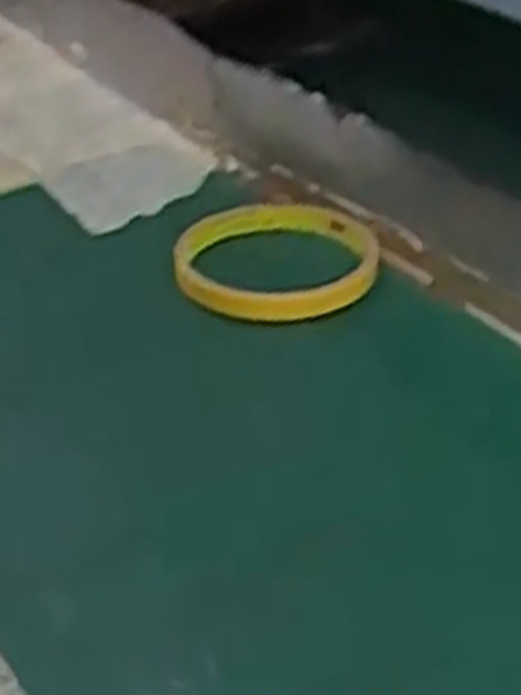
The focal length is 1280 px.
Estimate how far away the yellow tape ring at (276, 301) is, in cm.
54.6
